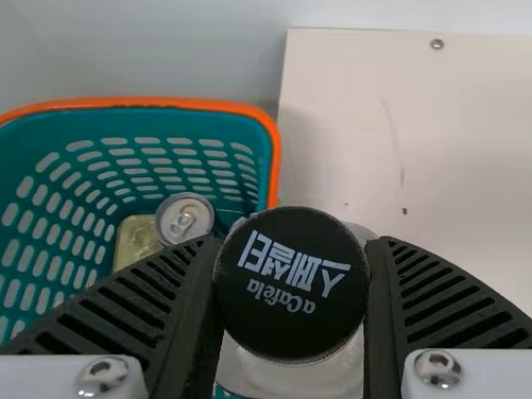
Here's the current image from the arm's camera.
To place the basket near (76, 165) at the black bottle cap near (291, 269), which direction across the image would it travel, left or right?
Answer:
right
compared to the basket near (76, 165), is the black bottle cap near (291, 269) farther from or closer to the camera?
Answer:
closer
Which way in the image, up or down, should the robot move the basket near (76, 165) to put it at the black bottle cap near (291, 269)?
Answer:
down
